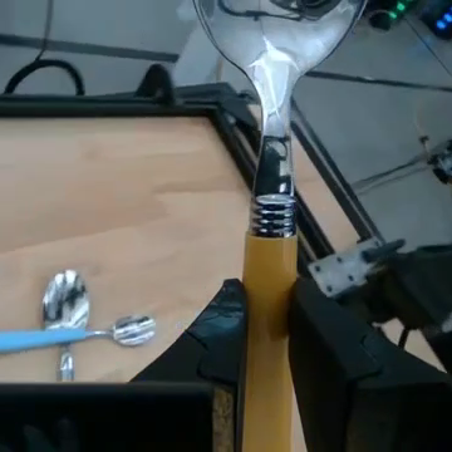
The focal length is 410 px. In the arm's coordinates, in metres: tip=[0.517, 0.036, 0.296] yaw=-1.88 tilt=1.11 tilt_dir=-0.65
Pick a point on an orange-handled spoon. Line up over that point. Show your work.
Orange-handled spoon: pixel (269, 188)
Going straight down, the gripper lands at: (256, 300)
Error right in the picture ≈ -0.015 m (as if seen from straight overhead; perspective puts the point's pixel right of the landing spot)
Error up in the picture ≈ 0.013 m
Picture right, in the arm's axes = (cos(yaw), sin(yaw)) = (cos(-1.88), sin(-1.88)) = (-0.304, -0.953)
Picture up, in the arm's axes = (-sin(yaw), cos(yaw)) = (0.953, -0.304)
Move = error right * picture right + error up * picture up = -0.015 * (-0.304, -0.953) + 0.013 * (0.953, -0.304) = (0.017, 0.010) m
New position = tip + move = (0.517, 0.036) + (0.017, 0.010) = (0.534, 0.046) m
Distance to move = sqrt(0.017^2 + 0.010^2) = 0.01972 m
Lined up before the move (within 0.02 m)? 0.01972 < 0.02, so yes
